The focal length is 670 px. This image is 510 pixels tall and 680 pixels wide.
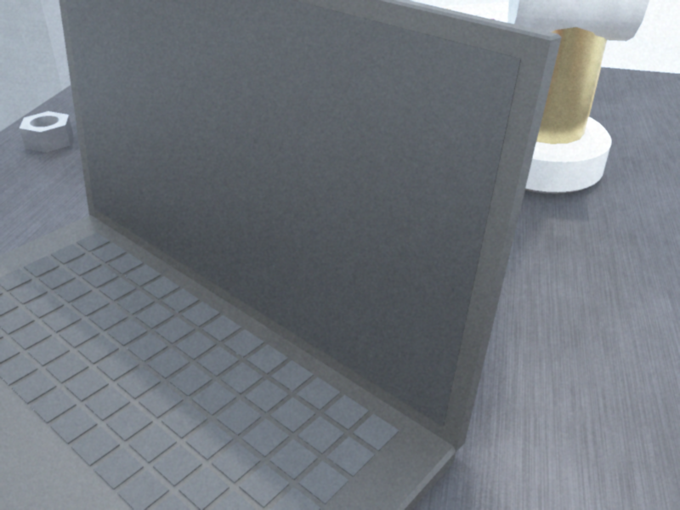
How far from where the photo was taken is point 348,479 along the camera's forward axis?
0.305m

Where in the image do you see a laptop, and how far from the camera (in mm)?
(268, 255), 363 mm

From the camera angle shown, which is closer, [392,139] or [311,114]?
[392,139]

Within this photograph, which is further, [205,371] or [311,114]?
[205,371]

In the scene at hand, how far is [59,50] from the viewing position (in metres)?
1.931

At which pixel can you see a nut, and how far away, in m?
(47, 132), 0.584 m

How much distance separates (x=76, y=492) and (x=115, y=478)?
0.017 metres

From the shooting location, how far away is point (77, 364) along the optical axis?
0.362m

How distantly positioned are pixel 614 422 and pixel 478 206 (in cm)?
16.4

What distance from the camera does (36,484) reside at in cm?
30.2

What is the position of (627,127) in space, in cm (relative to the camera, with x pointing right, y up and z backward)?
(27.8, 12.3, -64.7)

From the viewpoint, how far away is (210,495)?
29.7 cm

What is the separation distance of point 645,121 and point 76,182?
21.06 inches

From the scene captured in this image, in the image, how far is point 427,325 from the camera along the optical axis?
304 mm

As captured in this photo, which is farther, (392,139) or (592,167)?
(592,167)

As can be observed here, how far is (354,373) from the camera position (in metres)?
0.352

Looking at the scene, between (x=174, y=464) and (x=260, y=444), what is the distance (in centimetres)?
4.0

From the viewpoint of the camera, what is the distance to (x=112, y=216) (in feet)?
1.524

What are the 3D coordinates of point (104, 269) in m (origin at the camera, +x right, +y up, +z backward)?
(-0.152, -0.009, -0.432)
